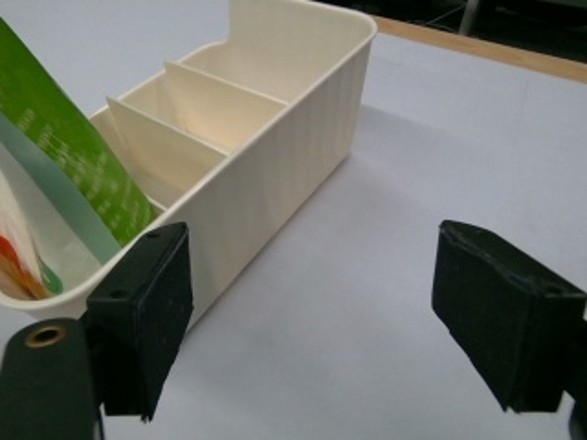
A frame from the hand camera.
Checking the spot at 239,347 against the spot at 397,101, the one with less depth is the spot at 239,347.
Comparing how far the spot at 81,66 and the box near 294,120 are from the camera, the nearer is the box near 294,120.
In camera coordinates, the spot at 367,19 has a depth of 24.2 centimetres.
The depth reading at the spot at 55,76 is 38.3 centimetres.
